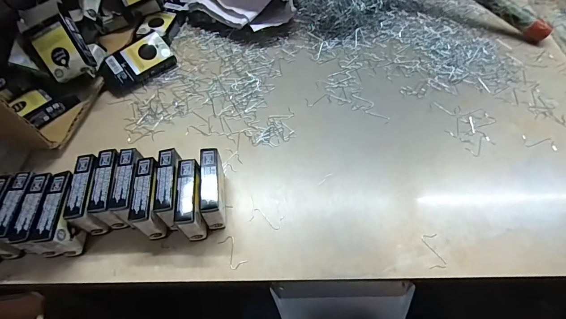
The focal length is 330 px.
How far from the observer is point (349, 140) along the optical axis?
420mm

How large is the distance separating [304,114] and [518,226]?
0.915 feet

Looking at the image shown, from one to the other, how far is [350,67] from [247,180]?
237 mm

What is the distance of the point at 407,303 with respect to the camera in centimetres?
33.7

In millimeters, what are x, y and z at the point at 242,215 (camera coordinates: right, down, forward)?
(-46, 64, 371)

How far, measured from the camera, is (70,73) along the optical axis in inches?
16.84

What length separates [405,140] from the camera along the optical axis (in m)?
0.42

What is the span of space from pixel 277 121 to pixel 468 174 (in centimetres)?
24.4

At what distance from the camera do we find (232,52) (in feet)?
1.69

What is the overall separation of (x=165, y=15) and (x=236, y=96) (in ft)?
0.69

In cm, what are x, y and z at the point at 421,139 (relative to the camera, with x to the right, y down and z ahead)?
(17.7, -2.6, 41.7)

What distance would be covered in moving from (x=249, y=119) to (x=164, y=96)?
133 mm

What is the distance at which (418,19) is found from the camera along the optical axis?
53.7cm

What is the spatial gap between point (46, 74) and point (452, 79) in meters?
0.55

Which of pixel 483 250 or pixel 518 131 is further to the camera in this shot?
pixel 518 131

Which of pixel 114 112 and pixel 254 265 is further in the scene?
pixel 114 112

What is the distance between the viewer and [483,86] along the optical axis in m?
0.46

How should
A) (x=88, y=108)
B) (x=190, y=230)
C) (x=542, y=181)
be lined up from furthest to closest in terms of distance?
(x=88, y=108)
(x=542, y=181)
(x=190, y=230)

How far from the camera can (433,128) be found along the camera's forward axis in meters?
0.42

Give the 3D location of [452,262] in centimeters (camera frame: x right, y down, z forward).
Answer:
(17.4, 10.6, 33.4)

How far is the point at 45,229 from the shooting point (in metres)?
0.31

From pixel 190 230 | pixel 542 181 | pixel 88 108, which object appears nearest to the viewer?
pixel 190 230

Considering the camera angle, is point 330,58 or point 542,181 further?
point 330,58
